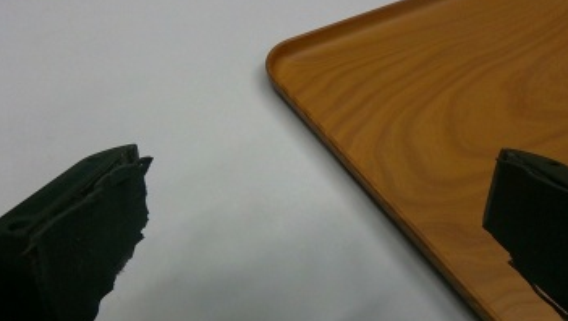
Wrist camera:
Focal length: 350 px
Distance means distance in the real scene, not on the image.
[request] What is the direct line distance between the spot at [301, 192] and the spot at [369, 20]? Tell me briefly.
[reply] That's roughly 17.7 centimeters.
[request] From this vantage point, how far off is the spot at [360, 115]? Tell me briefly.
[reply] It's about 23.0 centimeters away.
[request] Check whether the spot at [196, 64] lies at a greater depth than the spot at [439, 219].
[reply] yes
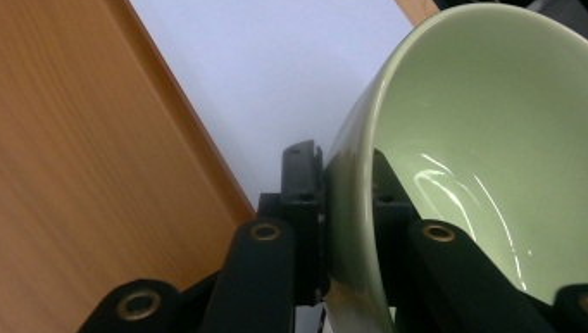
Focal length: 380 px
[request] What is the direct line distance between the spot at [245, 49] and the spot at [273, 149]? Tell me briefly.
[reply] That's roughly 7.0 centimeters.
[request] From this vantage point, how far off is the spot at [245, 49]? Tell me briefly.
[reply] It's about 23.5 centimeters away.
[request] Check whether the spot at [273, 149] lies at a greater depth than the spot at [0, 232].
[reply] yes
